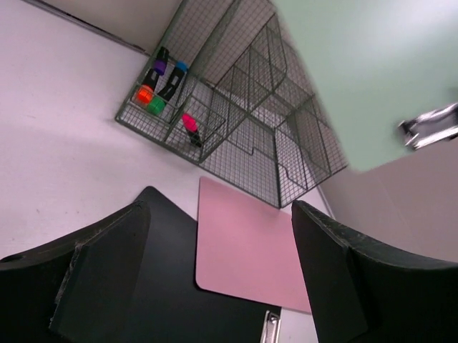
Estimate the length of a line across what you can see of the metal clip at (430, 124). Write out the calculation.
Real size ~ 2.6 cm
Edge pixels: (427, 113), (437, 141)
Apparent size = sqrt((437 - 427)**2 + (141 - 113)**2) = 30 px
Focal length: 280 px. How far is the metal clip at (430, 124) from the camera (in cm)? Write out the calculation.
Distance = focal length * real size / apparent size = 280 * 2.6 / 30 = 24.3 cm
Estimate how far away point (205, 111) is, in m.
0.677
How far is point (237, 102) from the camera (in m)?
0.794
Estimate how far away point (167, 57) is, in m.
0.662
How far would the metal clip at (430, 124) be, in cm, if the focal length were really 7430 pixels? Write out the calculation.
Distance = focal length * real size / apparent size = 7430 * 2.6 / 30 = 643.9 cm
